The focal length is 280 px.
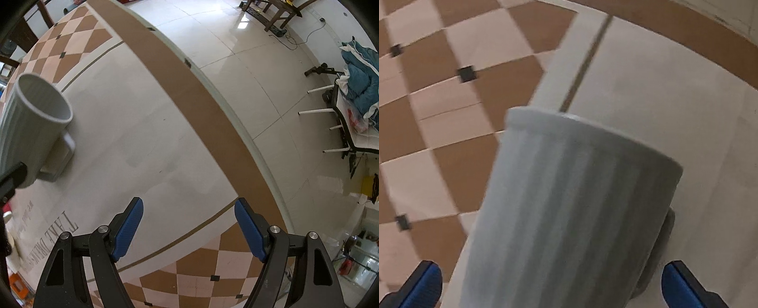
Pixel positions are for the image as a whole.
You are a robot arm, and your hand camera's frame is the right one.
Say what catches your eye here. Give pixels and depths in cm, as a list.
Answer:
- grey ribbed mug (567,238): 9.8 cm

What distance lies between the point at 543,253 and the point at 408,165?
0.499 ft

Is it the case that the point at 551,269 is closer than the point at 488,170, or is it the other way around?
the point at 551,269

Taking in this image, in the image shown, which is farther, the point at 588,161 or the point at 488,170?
the point at 488,170

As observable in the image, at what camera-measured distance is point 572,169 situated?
0.098 meters

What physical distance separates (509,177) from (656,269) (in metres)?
0.122

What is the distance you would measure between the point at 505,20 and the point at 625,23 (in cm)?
9.1

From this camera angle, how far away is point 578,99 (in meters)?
0.184

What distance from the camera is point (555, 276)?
3.85 inches

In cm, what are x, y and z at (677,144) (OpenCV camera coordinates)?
(7.3, -0.8, 17.4)

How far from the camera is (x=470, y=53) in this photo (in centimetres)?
19.6

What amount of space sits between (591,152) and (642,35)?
13.1cm

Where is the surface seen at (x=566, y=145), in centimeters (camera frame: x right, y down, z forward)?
(-0.1, -0.3, 9.9)

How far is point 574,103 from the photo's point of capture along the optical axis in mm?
184

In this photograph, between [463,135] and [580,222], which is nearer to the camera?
[580,222]

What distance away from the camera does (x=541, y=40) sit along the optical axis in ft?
0.629

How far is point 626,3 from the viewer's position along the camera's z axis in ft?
0.621

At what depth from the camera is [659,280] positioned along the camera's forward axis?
16.6 centimetres
